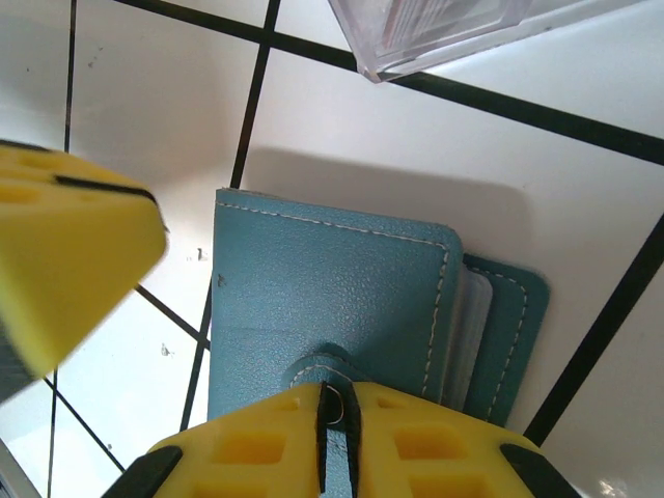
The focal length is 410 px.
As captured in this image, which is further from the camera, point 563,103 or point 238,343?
point 238,343

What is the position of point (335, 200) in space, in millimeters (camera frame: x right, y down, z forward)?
(1, -14, 106)

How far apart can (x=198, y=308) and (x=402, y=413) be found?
0.093 m

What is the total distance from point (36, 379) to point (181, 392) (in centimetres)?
8.3

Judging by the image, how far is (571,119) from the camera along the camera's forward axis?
0.247ft

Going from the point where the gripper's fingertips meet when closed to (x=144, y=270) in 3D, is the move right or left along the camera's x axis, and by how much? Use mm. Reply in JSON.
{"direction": "left", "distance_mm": 47}

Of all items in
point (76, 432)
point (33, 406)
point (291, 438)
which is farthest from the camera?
point (33, 406)

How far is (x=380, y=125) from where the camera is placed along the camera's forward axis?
96 millimetres

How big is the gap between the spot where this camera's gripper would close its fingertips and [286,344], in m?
0.019

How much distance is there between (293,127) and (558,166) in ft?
0.212

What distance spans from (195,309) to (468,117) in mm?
109

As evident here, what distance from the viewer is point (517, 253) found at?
0.276 ft

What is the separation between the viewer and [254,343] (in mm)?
106

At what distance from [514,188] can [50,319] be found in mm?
95

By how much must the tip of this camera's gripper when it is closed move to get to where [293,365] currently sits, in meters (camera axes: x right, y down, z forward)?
(-0.011, -0.007, 0.007)

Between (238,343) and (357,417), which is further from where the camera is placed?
(238,343)

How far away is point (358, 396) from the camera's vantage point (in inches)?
3.20

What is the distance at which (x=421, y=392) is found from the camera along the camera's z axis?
8.4cm

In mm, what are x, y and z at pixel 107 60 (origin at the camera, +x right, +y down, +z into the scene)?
(-83, -71, 149)

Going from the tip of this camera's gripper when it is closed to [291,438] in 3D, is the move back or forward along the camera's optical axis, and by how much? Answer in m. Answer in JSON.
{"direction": "back", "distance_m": 0.027}

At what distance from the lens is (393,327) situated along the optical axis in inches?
3.33

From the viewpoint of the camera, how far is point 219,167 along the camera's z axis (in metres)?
0.127

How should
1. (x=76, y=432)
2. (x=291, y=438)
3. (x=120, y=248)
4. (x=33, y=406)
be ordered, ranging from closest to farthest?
(x=291, y=438) < (x=120, y=248) < (x=76, y=432) < (x=33, y=406)

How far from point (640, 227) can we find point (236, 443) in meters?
0.081

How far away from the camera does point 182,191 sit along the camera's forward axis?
139mm

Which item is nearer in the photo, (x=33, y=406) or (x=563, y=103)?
(x=563, y=103)

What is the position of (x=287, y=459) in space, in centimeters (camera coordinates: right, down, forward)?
(-0.6, 3.0, 6.0)
